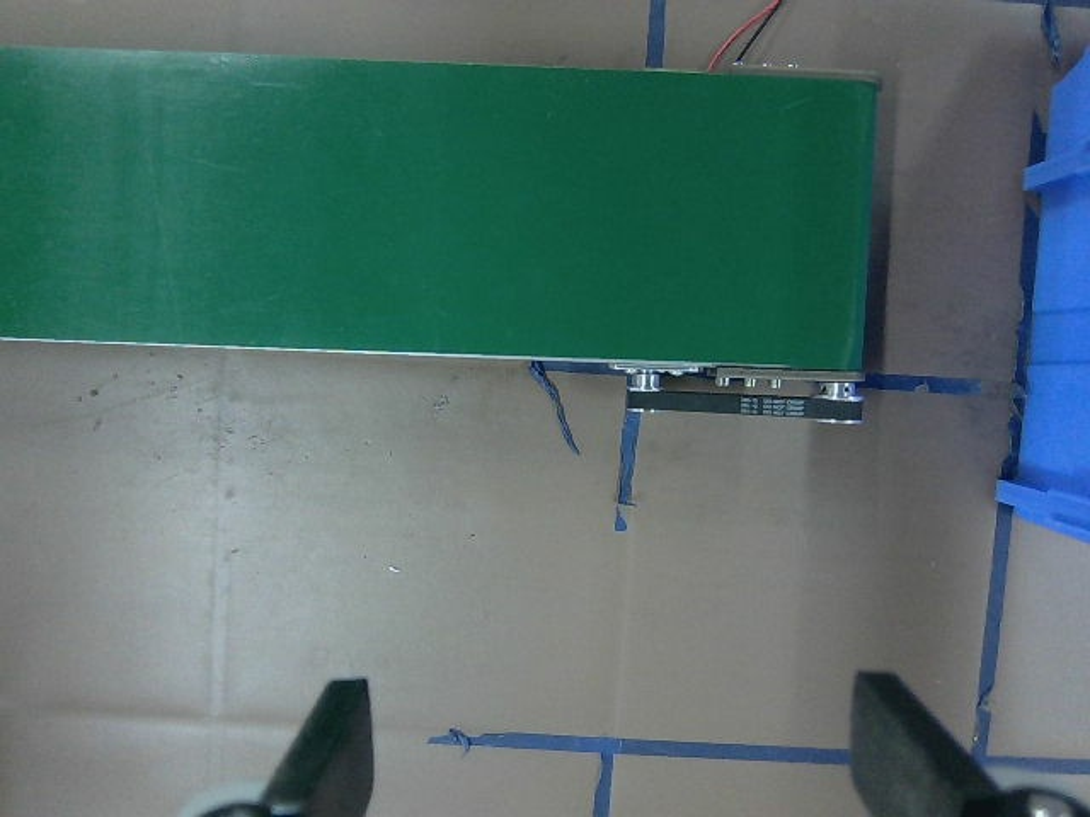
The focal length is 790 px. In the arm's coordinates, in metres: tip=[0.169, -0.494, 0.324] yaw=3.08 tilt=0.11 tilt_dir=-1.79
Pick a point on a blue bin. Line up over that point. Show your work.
Blue bin: at (1046, 492)
Where the gripper would land: (561, 502)
Error right in the image ≈ 0.270 m
Error up in the image ≈ 0.004 m
Image right, in the arm's axes = (cos(yaw), sin(yaw)) = (cos(3.08), sin(3.08)) = (-0.998, 0.062)
Image up, in the arm's axes = (-sin(yaw), cos(yaw)) = (-0.062, -0.998)
Move = error right · image right + error up · image up = 0.270 · (-0.998, 0.062) + 0.004 · (-0.062, -0.998) = (-0.270, 0.013) m
New position = tip + move = (0.169, -0.494) + (-0.270, 0.013) = (-0.101, -0.481) m
Distance to move = √((-0.270)² + 0.013²) = 0.270 m
Already lined up (within 0.02 m)? 0.270 ≥ 0.02, so no
